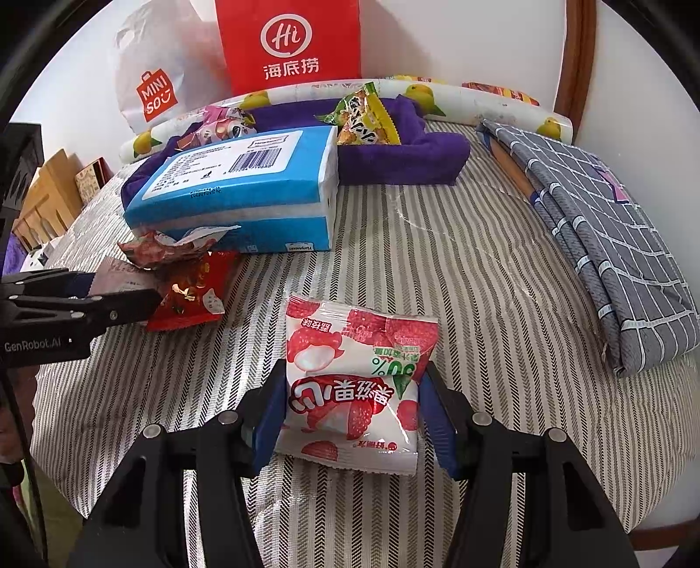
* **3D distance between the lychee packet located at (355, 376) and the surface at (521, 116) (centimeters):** 47.0
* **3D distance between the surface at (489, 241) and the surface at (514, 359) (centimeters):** 9.4
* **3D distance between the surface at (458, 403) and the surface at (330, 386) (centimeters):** 4.8
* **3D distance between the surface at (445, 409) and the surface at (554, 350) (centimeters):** 10.1
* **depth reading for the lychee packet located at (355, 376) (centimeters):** 10.1
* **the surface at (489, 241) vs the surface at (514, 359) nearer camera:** surface at (514, 359)
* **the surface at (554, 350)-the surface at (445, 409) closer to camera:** surface at (445, 409)
